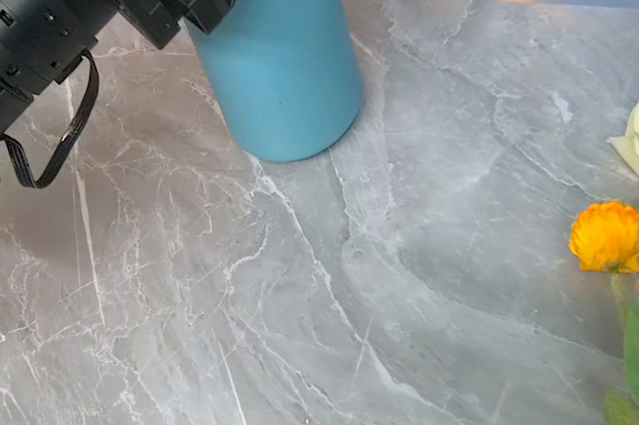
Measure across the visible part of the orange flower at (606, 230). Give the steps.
Real size ≈ 3.4 cm
Opposite edges: (597, 204), (620, 271)
Size in the image = sqrt((620 - 597)^2 + (271 - 204)^2) = 71 px
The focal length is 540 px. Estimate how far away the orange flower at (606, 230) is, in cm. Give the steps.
Depth = focal length * real size / size in the image = 540 * 3.4 / 71 = 25.9 cm
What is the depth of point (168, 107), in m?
0.44
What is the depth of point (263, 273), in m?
0.33
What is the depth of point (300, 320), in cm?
30.8
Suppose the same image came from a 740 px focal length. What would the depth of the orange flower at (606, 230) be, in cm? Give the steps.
Depth = focal length * real size / size in the image = 740 * 3.4 / 71 = 35.4 cm
